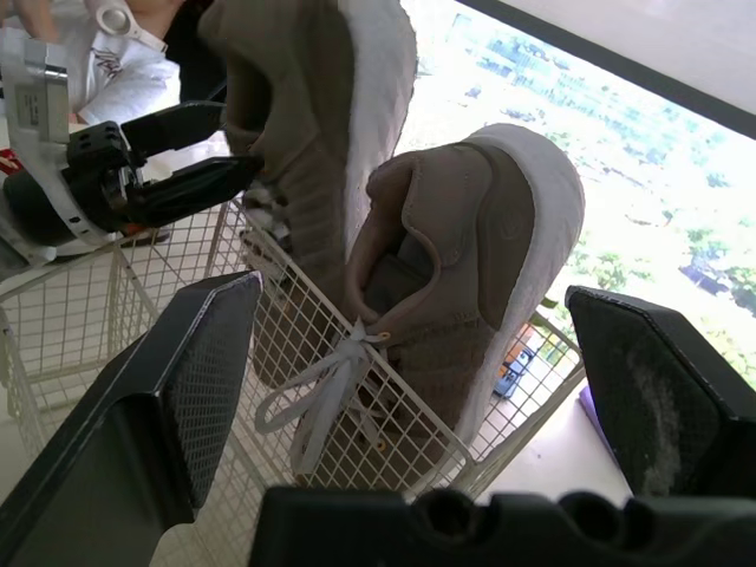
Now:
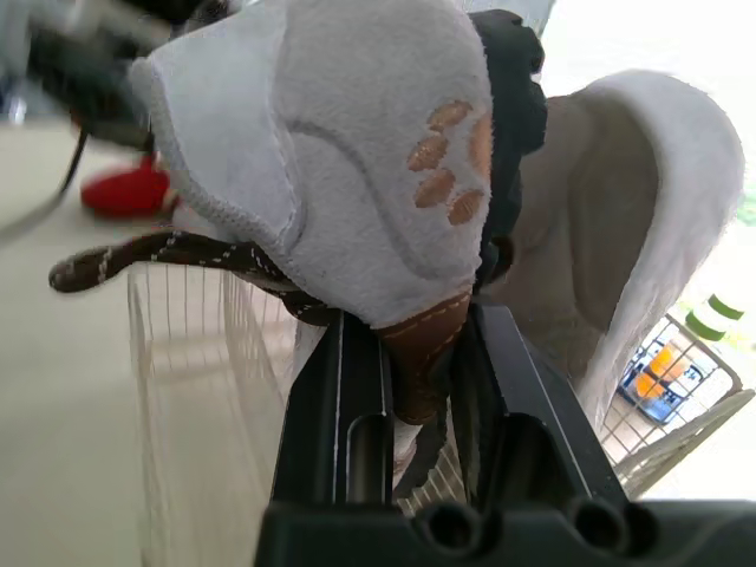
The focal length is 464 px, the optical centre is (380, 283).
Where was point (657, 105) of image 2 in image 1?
[530, 157]
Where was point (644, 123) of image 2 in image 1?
[523, 171]
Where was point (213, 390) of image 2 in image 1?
hidden
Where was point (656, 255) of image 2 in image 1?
[533, 268]
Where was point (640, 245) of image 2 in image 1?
[524, 261]
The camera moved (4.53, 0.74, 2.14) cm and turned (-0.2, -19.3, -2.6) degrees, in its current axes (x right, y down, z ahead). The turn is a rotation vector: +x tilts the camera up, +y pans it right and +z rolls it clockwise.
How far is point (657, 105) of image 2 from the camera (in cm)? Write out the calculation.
Match in image 1: (530, 157)
Lens distortion: small
Corrected for the turn = (530, 157) rotated by (0.2, 19.3, 2.6) degrees = (740, 142)
Disparity in x = 740 - 657 = 83 px
Pixels from centre = 740 - 380 = 360 px
Depth = (focal length × move right - pixels from centre × move ahead) / disparity = (464 × 4.53 - 360 × 2.14) / 83 = (2101.92 - 770.4) / 83 = 1331.52 / 83 = 16.0 cm
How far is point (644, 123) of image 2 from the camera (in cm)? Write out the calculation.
Match in image 1: (523, 171)
Lens distortion: small
Corrected for the turn = (523, 171) rotated by (0.2, 19.3, 2.6) degrees = (729, 160)
Disparity in x = 729 - 644 = 85 px
Pixels from centre = 729 - 380 = 349 px
Depth = (focal length × move right - pixels from centre × move ahead) / disparity = (464 × 4.53 - 349 × 2.14) / 85 = (2101.92 - 746.86) / 85 = 1355.06 / 85 = 15.9 cm
